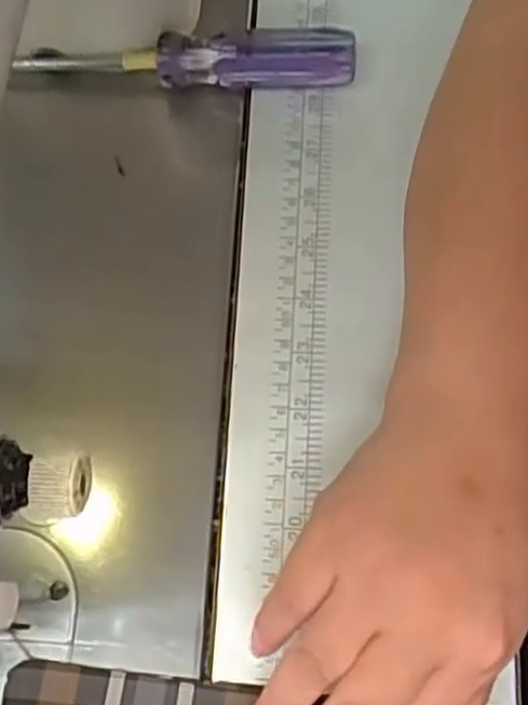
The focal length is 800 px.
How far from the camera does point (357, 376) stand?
34.3cm

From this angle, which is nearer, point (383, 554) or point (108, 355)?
point (383, 554)

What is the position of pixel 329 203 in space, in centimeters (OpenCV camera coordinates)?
(3.1, -6.9, 37.1)

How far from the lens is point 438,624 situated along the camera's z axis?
0.248 metres

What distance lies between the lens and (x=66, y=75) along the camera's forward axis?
397mm

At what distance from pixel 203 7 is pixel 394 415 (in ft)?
0.784

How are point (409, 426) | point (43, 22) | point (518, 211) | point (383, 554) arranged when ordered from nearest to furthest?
point (383, 554) < point (409, 426) < point (518, 211) < point (43, 22)

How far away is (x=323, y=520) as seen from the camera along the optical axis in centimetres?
26.7

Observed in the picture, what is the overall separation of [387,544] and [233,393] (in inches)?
4.56

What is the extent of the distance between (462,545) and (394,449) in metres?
0.040

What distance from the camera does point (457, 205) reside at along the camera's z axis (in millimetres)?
317

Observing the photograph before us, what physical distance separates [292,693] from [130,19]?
0.302 meters

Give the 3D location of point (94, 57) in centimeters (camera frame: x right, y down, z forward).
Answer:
(-8.0, -14.0, 38.9)

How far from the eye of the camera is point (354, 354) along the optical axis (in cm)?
34.7

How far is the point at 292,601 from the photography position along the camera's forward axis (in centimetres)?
27.3

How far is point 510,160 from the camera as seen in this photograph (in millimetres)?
319

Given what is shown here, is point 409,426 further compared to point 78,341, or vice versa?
point 78,341

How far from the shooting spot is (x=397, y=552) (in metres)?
0.252

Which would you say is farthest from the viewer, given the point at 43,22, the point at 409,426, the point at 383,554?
the point at 43,22

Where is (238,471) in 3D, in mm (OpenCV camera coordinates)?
(-11, 50, 334)

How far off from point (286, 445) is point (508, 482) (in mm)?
101

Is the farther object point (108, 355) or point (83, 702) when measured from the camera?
point (108, 355)

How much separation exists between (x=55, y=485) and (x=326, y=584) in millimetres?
103
